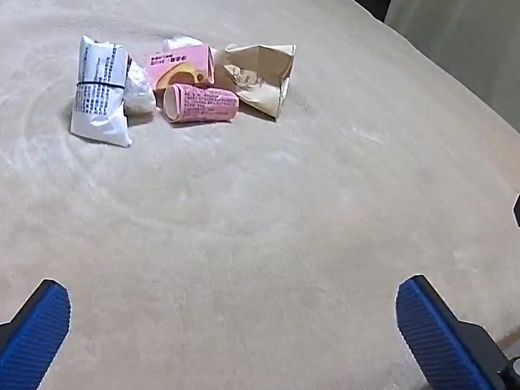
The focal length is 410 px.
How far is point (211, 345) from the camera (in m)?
0.213
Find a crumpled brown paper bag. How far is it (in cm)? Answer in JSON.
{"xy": [260, 77], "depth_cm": 41.4}
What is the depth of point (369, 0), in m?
2.032
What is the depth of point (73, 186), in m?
0.247
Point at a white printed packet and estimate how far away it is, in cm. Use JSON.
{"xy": [101, 94], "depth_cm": 28.7}
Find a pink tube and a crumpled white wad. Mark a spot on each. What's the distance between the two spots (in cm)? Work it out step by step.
Pink tube: pixel (202, 104), depth ~ 35.3 cm
Crumpled white wad: pixel (141, 92), depth ~ 32.4 cm
Gap in the image plane ~ 4.8 cm
Depth gap = 35.3 - 32.4 = 2.9 cm
Distance = sqrt(gap in the image plane**2 + depth gap**2) = sqrt(4.8**2 + 2.9**2) = 5.6 cm
